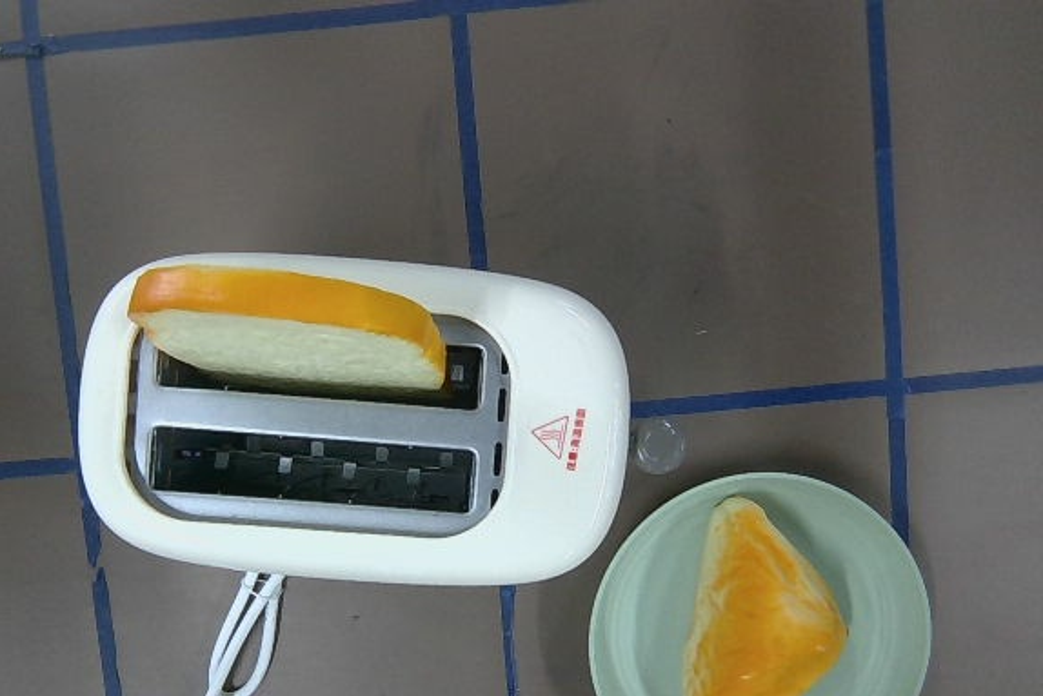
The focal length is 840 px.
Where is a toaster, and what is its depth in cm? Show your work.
Location: (484, 480)
Endpoints: (81, 399), (627, 440)
Size in pixels = sqrt((627 - 81)**2 + (440 - 399)**2) = 548 px
True size ~ 21.7 cm
Distance = focal length * true size / size in pixels = 840 * 21.7 / 548 = 33.3 cm
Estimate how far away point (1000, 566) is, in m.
0.509
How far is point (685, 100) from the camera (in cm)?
48.3
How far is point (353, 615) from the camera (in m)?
0.509
